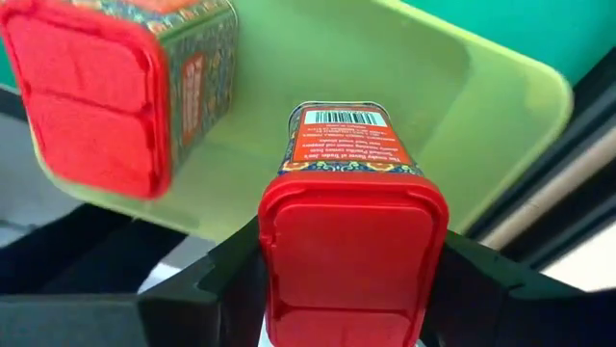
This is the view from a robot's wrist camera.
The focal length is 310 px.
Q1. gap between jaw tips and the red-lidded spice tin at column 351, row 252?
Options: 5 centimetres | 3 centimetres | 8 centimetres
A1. 3 centimetres

